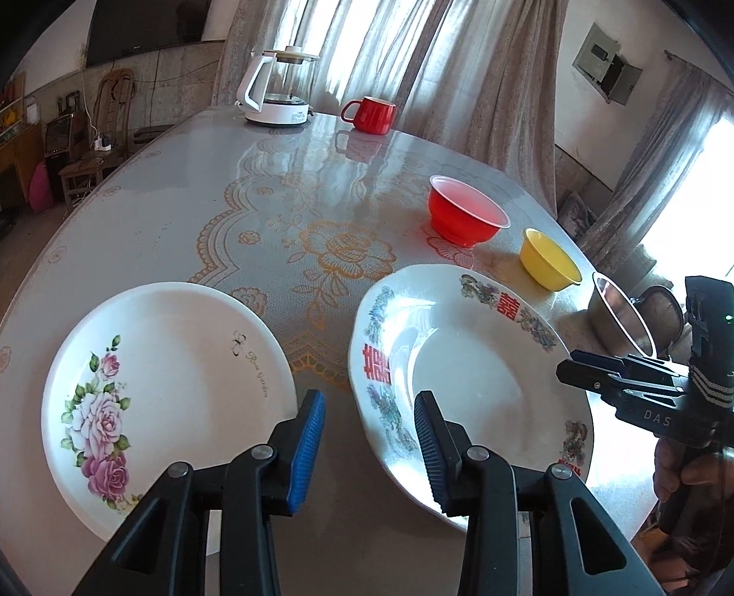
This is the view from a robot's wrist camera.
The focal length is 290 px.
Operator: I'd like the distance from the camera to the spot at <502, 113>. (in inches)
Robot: 54.2 in
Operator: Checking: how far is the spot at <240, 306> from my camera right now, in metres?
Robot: 0.153 m
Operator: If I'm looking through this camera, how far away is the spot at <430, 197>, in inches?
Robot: 13.1 in
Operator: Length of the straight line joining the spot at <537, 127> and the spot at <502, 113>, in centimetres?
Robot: 33.0 cm
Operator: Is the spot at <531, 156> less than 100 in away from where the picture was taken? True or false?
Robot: True
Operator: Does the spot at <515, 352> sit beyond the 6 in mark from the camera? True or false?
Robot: True
